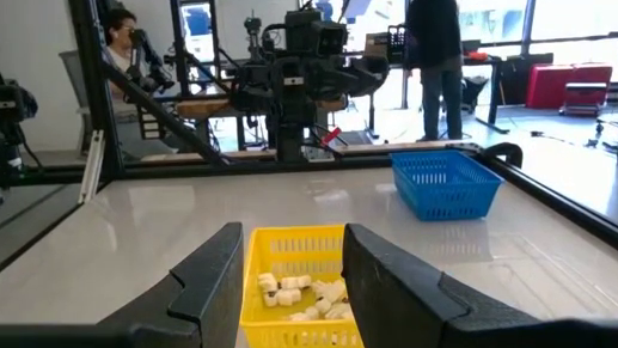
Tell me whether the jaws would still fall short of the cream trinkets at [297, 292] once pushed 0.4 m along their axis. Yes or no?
no
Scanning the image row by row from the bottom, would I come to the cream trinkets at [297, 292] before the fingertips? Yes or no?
yes
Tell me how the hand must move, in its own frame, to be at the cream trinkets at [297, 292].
0.021 m right, 0.183 m down, 0.228 m forward
